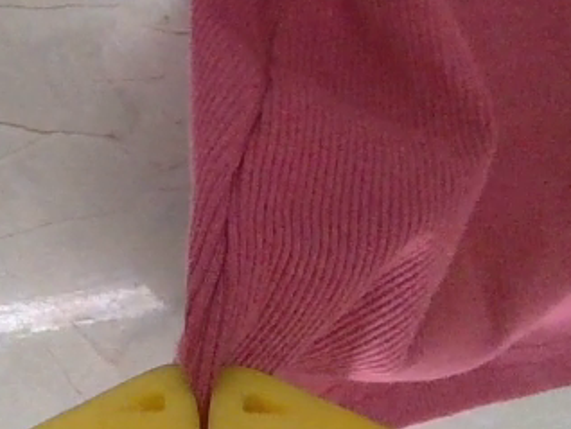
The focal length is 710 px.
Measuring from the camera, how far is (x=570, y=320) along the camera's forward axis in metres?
0.193

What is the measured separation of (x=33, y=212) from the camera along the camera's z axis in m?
0.140

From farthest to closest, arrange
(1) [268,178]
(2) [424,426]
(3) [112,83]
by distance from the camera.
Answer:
1. (2) [424,426]
2. (3) [112,83]
3. (1) [268,178]

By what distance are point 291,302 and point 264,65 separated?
0.048 meters

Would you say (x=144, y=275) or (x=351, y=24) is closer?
(x=351, y=24)

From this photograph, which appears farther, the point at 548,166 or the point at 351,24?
the point at 548,166

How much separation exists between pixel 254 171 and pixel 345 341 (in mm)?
31

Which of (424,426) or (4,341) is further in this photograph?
(424,426)

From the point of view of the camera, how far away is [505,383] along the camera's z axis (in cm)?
19.9

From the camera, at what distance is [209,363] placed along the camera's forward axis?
91 mm

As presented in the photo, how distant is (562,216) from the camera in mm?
179

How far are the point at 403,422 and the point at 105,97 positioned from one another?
4.44 inches

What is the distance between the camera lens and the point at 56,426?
74 mm

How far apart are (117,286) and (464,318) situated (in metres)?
0.078

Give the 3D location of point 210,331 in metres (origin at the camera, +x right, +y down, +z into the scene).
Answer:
(-0.010, 0.015, 0.095)

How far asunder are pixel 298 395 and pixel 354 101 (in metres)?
0.060

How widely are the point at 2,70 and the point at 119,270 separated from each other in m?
0.049

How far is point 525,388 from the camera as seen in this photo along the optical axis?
7.96 inches

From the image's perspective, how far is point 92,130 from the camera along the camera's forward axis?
139mm

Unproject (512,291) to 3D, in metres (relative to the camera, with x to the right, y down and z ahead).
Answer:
(0.052, 0.017, 0.173)

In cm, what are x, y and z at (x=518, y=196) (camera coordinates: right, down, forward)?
(5.5, -0.5, 17.6)

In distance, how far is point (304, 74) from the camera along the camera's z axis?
0.130m

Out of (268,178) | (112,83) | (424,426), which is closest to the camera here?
(268,178)
